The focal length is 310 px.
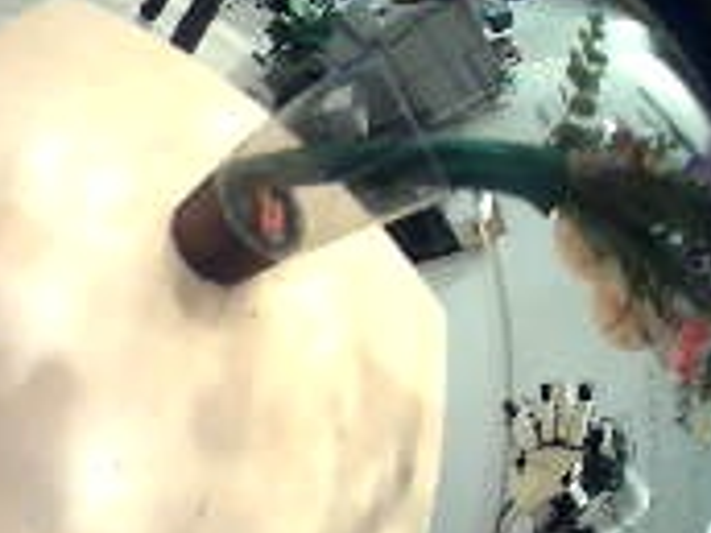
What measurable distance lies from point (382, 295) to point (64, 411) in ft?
2.002

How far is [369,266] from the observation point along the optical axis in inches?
26.55

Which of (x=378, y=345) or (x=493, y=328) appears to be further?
(x=493, y=328)

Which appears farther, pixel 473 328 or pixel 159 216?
pixel 473 328

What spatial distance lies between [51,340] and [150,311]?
98mm

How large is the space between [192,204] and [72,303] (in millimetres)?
150

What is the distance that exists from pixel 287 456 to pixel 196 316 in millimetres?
214

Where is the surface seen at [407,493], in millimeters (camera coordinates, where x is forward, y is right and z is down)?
(604, 158, 489)

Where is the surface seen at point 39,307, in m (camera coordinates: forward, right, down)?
(0.160, -0.241, 0.013)

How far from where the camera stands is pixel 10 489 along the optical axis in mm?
84

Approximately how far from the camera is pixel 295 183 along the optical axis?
0.227 m

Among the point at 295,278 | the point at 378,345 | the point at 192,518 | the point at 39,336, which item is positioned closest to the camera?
the point at 39,336

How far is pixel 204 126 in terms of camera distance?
0.400 metres

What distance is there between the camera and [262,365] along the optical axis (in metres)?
0.346

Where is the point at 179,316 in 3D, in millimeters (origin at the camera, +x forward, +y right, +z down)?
(273, -171, 42)

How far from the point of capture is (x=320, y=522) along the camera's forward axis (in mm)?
350

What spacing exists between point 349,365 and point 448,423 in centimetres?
99.4

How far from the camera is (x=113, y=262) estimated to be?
23.1 centimetres

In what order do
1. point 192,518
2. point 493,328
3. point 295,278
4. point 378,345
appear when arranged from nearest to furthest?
point 192,518 → point 295,278 → point 378,345 → point 493,328

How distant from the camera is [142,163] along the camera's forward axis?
296mm

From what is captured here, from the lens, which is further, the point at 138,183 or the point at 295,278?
the point at 295,278

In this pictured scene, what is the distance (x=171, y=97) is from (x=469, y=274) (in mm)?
1538

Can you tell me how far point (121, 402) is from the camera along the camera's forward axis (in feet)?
0.626
